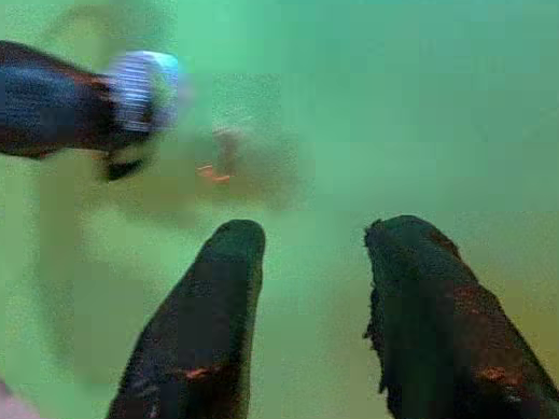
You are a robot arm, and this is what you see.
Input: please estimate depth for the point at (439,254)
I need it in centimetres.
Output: Close to 8.0 cm.
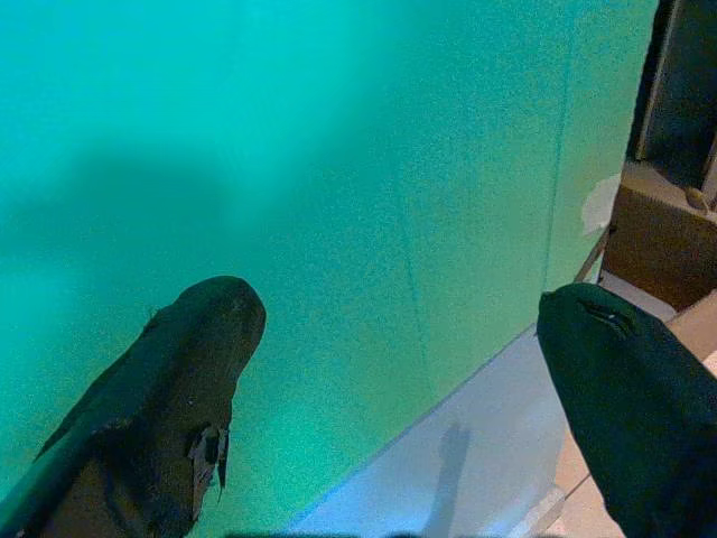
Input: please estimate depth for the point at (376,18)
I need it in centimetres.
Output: Close to 15.2 cm.
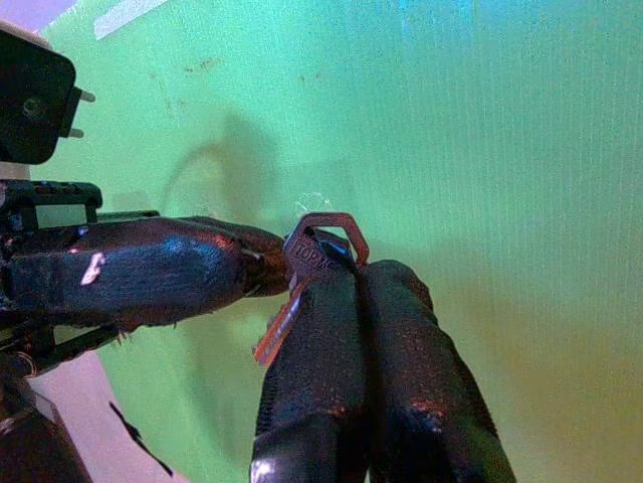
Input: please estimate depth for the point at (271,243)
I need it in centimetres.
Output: Close to 11.7 cm.
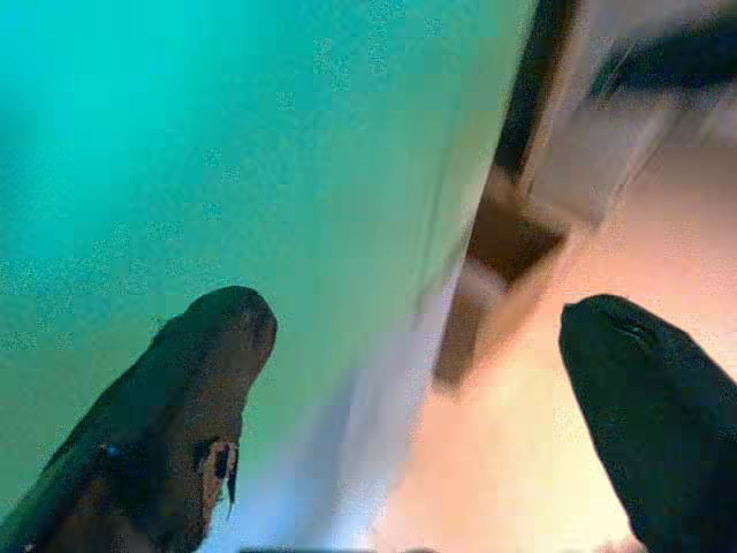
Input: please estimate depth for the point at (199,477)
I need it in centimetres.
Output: Close to 7.0 cm.
